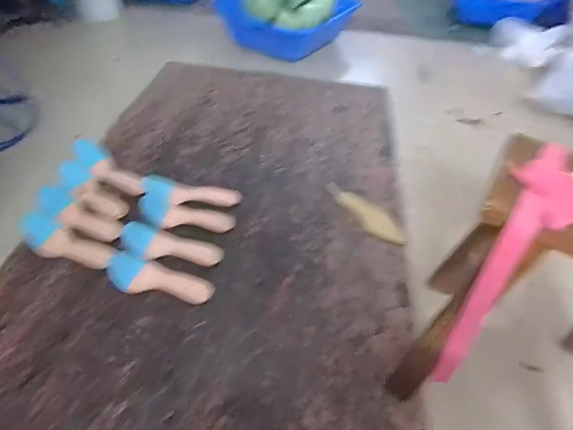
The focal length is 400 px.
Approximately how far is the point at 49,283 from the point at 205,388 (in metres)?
0.428

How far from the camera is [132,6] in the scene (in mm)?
2118

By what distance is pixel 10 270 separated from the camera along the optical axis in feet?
2.895

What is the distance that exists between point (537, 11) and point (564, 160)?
215.2 cm

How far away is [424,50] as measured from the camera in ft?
6.153

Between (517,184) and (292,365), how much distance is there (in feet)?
1.639

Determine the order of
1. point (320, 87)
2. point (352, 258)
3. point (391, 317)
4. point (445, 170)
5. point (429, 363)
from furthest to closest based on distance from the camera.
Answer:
1. point (320, 87)
2. point (445, 170)
3. point (352, 258)
4. point (391, 317)
5. point (429, 363)

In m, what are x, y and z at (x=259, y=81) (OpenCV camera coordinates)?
(-0.103, -0.508, 1.531)

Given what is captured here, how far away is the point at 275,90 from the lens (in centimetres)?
151.5

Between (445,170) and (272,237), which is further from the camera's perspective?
(445,170)

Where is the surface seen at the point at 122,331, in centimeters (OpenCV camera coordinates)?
(-32.9, 23.2, 80.8)

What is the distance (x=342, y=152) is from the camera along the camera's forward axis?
4.191 feet

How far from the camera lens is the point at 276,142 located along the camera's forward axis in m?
1.285

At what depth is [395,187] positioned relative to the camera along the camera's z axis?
1158 mm

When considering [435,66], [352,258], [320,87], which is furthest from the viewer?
[435,66]

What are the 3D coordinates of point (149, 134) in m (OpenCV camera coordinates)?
(-0.418, -0.246, 1.228)

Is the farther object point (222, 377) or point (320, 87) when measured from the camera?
point (320, 87)

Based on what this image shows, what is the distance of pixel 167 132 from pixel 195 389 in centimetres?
80.5

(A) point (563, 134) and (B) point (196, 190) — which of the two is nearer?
(B) point (196, 190)

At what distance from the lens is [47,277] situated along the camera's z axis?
2.925 ft

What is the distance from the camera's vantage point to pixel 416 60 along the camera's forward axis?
6.245 feet

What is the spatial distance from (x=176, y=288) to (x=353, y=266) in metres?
0.407

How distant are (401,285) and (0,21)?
1921 mm
